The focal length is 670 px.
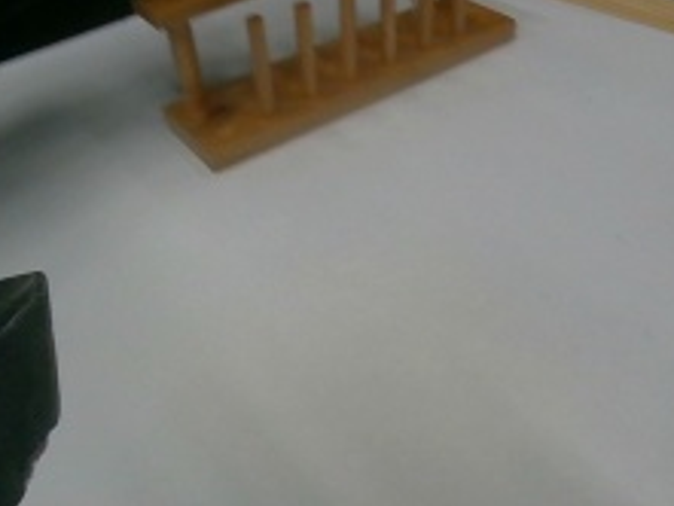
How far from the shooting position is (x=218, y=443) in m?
0.248

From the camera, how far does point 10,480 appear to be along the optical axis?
0.245 ft

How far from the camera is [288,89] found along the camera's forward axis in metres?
0.410

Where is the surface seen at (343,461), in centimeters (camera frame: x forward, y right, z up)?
(24.0, 0.2, -7.6)

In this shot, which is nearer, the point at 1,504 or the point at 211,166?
the point at 1,504

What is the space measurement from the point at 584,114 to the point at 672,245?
0.378ft

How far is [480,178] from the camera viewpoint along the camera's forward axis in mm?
358

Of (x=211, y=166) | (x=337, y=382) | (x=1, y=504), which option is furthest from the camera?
(x=211, y=166)

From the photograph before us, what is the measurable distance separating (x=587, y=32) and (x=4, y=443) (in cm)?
48.3

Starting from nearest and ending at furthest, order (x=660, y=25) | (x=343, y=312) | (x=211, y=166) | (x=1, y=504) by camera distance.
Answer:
1. (x=1, y=504)
2. (x=343, y=312)
3. (x=211, y=166)
4. (x=660, y=25)

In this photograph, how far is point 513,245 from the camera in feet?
1.045

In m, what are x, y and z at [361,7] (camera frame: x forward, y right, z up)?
(0.528, 0.019, 0.194)

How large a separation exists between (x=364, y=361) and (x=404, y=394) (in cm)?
2.3

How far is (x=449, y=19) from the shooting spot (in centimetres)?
44.7

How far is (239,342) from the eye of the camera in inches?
11.20

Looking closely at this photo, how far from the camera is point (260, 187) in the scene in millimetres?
366

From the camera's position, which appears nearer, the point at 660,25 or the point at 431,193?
the point at 431,193

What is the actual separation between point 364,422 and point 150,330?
0.350ft

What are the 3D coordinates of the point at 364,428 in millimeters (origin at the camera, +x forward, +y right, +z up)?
(250, 10, -66)

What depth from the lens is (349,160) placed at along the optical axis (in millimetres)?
380

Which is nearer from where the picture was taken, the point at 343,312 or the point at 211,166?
the point at 343,312

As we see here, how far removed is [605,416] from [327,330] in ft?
0.373

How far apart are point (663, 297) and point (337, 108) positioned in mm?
212
